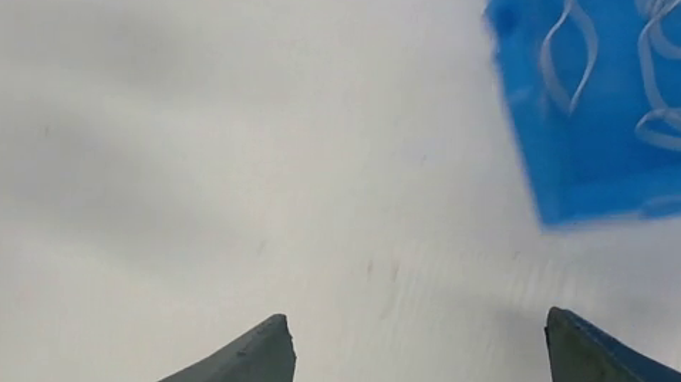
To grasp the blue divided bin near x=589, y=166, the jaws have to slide right.
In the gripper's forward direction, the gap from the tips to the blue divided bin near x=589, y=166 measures 5.4 inches.
